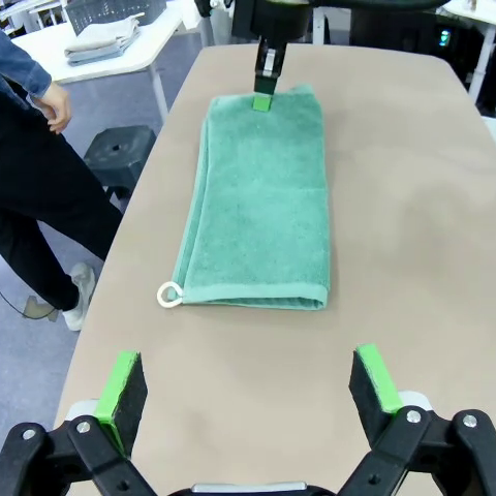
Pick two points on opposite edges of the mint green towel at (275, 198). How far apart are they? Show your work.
Physical size ≈ 17.6 cm
Endpoints: (192, 198), (327, 198)
Apparent size = 327 − 192 = 135 px
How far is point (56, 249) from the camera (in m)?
1.66
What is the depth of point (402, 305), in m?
0.39
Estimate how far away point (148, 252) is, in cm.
46.2
